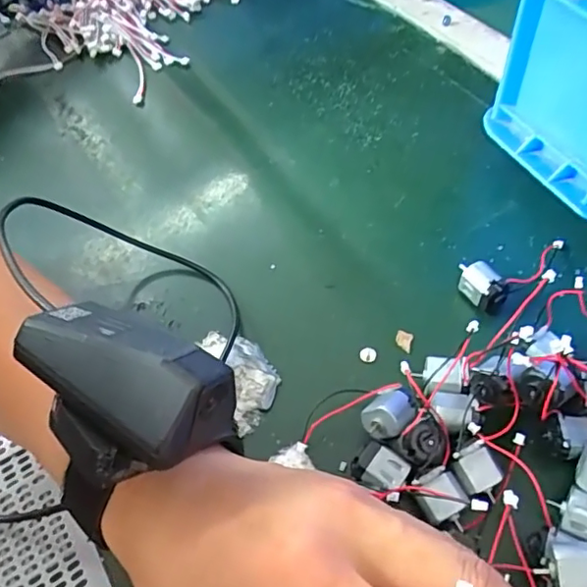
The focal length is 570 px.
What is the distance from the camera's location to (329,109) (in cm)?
41.9

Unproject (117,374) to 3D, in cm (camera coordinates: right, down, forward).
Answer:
(-5.1, 2.3, 16.5)

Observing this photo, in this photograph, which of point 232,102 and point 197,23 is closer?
point 232,102

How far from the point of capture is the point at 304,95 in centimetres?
43.0

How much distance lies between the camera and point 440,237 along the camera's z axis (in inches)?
13.35

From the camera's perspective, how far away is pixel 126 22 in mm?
479

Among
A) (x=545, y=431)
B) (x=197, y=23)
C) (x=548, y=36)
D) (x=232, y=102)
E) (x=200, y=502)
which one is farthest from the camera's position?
(x=197, y=23)

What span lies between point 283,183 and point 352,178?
47 mm

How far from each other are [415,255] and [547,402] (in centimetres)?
12.2

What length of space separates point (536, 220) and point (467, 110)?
0.360 feet

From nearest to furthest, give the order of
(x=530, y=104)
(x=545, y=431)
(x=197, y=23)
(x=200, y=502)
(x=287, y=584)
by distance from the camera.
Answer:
(x=287, y=584), (x=200, y=502), (x=545, y=431), (x=530, y=104), (x=197, y=23)

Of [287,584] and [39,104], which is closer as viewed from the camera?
[287,584]

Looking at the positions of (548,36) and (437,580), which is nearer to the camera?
(437,580)

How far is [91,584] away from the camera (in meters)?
0.243

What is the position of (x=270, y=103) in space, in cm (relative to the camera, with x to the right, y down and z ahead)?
(-1.7, -14.4, 43.0)

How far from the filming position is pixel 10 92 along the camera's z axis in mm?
462

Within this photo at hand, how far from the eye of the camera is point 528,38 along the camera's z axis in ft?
1.013

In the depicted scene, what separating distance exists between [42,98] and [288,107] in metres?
0.197

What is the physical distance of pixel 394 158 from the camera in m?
0.384

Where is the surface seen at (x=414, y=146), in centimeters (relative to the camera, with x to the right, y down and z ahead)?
(8.3, -10.1, 39.0)

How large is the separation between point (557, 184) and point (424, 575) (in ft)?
0.811

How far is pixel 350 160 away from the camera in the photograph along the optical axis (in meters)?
0.387

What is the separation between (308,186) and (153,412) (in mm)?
247
